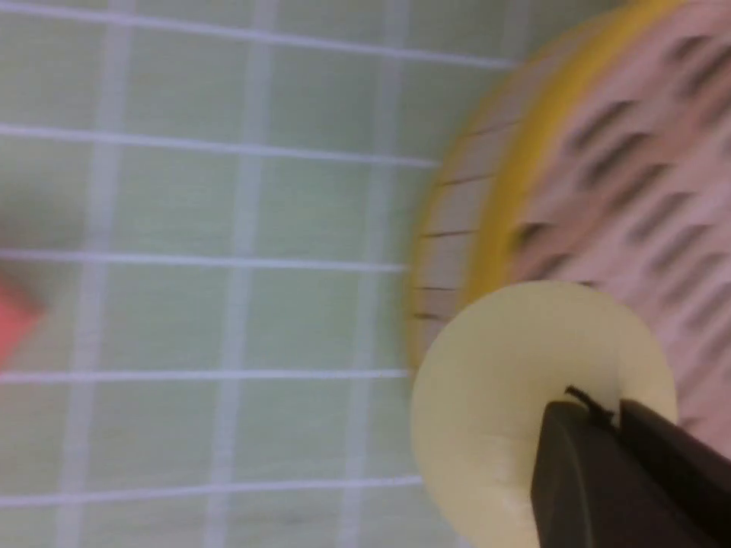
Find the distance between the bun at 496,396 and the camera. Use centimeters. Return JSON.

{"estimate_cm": 11.4}

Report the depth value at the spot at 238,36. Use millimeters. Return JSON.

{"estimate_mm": 241}

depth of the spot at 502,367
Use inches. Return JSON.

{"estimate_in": 4.5}

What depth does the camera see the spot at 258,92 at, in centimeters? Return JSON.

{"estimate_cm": 24.3}

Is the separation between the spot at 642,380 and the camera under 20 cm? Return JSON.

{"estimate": true}

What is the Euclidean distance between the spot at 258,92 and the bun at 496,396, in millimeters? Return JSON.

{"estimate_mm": 165}

